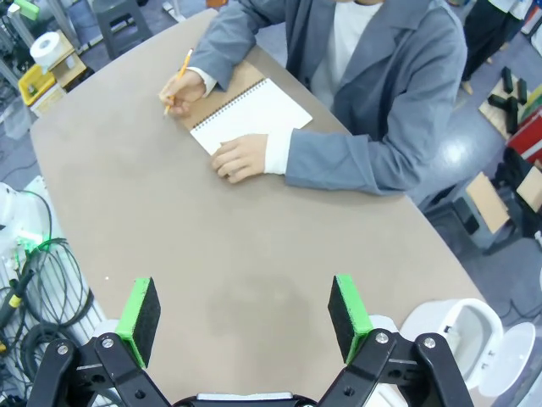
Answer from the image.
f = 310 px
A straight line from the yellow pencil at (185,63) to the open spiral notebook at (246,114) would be 6 inches long.
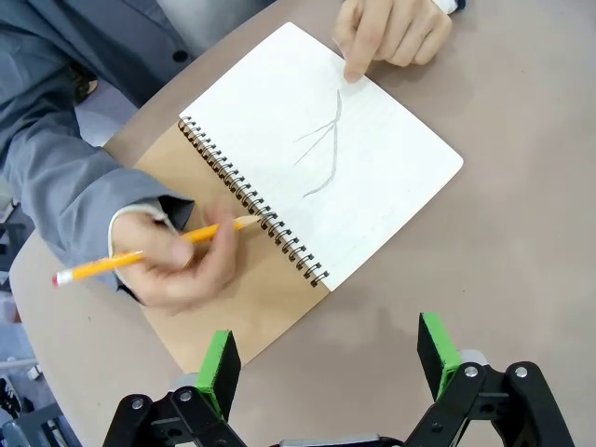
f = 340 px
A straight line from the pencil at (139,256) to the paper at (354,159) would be 7 inches long.
